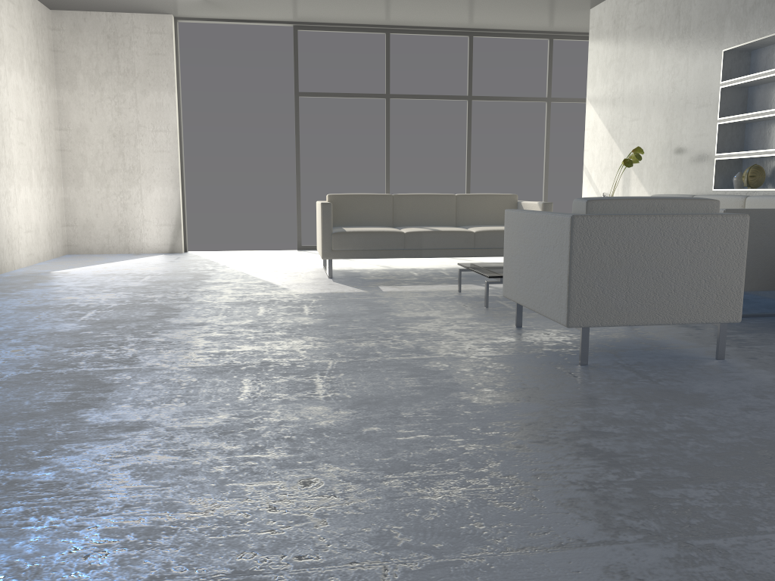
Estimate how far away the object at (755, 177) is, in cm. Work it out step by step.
Edges: (754, 164), (754, 188)
True span ≈ 16.8 cm
Apparent span = 188 − 164 = 24 px
Focal length ≈ 670 px
Depth = focal length × true span ÷ apparent span = 670 × 16.8 ÷ 24 = 469.0 cm
